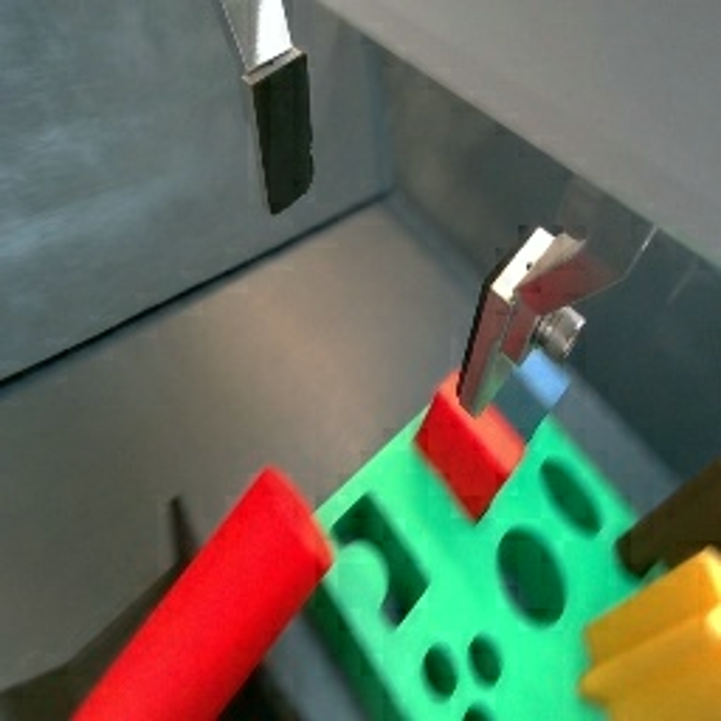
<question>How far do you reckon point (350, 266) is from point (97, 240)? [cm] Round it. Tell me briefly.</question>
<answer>The distance of point (350, 266) from point (97, 240) is about 25 centimeters.</answer>
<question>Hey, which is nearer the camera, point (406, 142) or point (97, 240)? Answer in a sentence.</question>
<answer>Of the two, point (406, 142) and point (97, 240), the one nearest the camera is point (97, 240).</answer>
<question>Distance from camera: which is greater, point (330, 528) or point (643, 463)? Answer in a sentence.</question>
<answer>Measured from the camera, the farther of point (330, 528) and point (643, 463) is point (643, 463).</answer>
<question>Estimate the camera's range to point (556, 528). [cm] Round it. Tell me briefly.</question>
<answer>The camera depth at point (556, 528) is 33 centimeters.</answer>
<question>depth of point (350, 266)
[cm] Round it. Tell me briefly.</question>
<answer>In camera coordinates, point (350, 266) has a depth of 50 centimeters.</answer>
